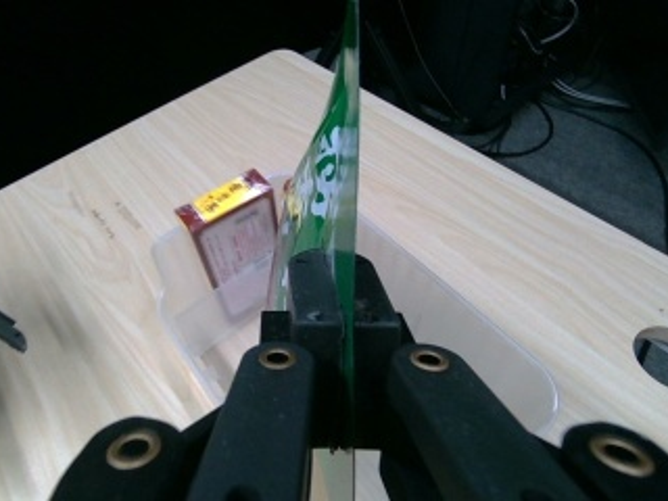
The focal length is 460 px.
[INFO] the small box seen at (228, 218) range from camera: 27.7 centimetres
[INFO] the small box seen at (228, 218) span across: 5.5 centimetres
